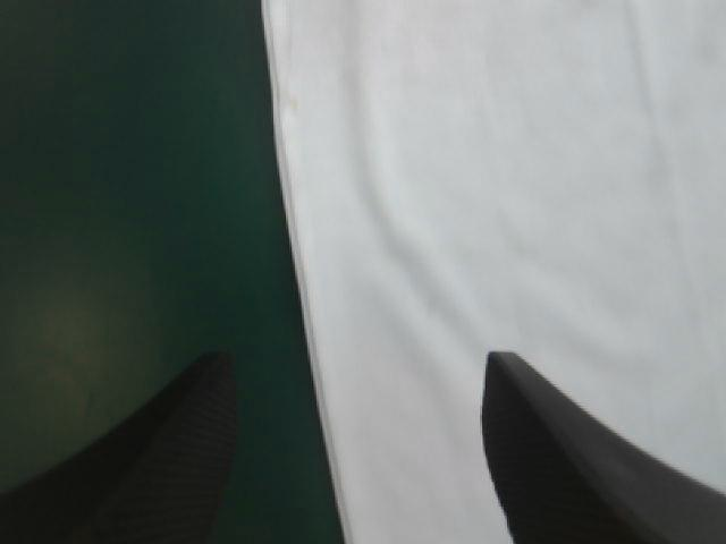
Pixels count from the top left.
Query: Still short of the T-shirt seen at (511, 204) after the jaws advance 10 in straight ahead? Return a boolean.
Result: False
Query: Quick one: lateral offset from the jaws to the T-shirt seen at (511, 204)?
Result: Right by 6.3 cm.
